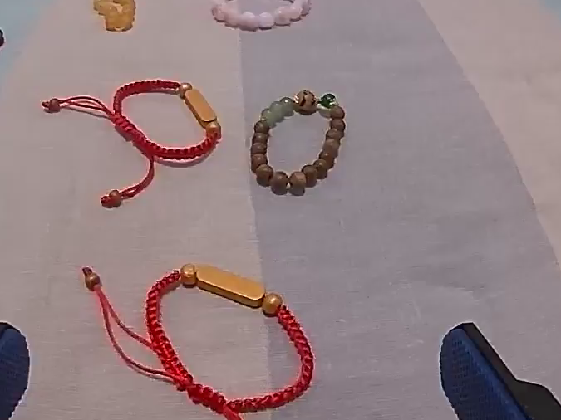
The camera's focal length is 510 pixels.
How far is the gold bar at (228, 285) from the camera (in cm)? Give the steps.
True size ≈ 2.7 cm
Edges: (197, 275), (262, 297)
Size in the image = √((262 − 197)² + (297 − 275)²) = 69 px
Distance from the camera = focal length × true size / size in the image = 510 × 2.7 / 69 = 20.0 cm
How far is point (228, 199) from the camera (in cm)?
23.4
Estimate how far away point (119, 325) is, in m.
0.191
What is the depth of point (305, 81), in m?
0.294
